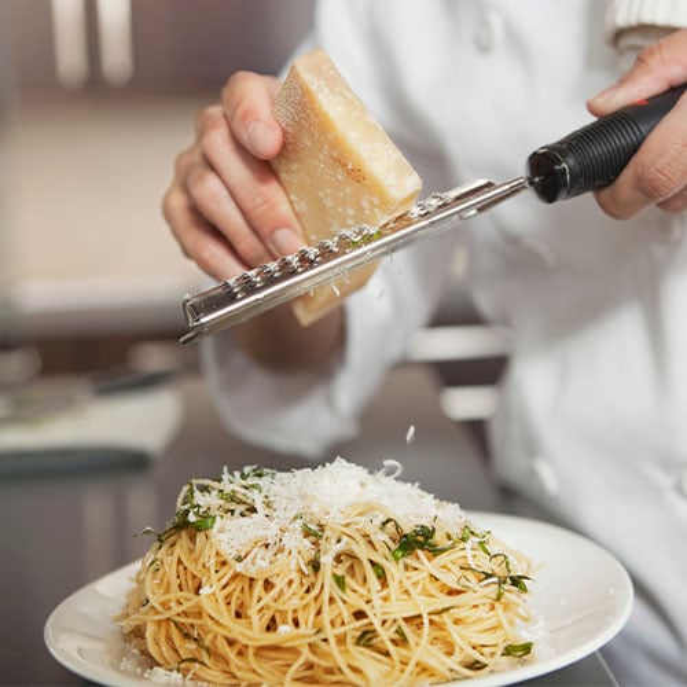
**Question:** Please check if the block of parmesan cheese's width goes beyond 3.3 inches.
**Answer:** no

**Question:** camera to the block of parmesan cheese distance pls
Answer in inches. Round it.
**Answer:** 37 inches

**Question:** Please compute the straight-line distance between the block of parmesan cheese at (335, 168) and the metal grater at (334, 257). Answer in inches. Round it.
**Answer:** 3 inches

